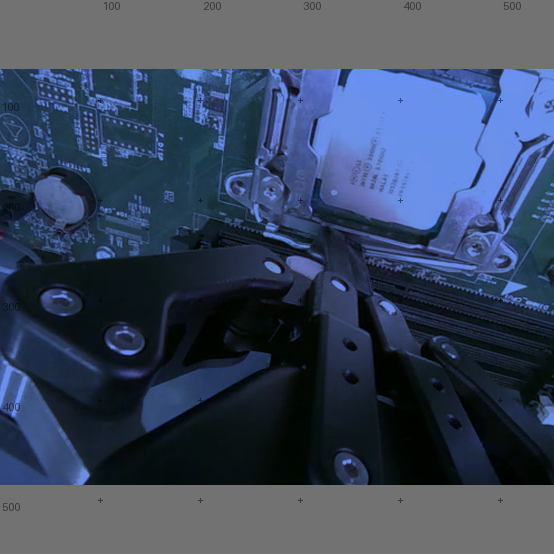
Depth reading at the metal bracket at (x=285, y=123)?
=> ~13.4 centimeters
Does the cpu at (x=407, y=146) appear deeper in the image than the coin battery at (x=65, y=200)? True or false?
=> false
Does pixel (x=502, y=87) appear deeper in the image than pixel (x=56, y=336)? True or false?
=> true
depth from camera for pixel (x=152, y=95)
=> ~14.5 centimeters
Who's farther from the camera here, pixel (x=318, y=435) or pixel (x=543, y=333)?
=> pixel (x=543, y=333)
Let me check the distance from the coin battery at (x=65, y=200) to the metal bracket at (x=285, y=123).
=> ~9.2 centimeters
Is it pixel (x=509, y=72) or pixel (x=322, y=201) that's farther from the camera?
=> pixel (x=322, y=201)
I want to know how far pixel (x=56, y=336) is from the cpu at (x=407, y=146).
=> ~10.4 centimeters
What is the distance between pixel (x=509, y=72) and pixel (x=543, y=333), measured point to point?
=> ~9.6 centimeters
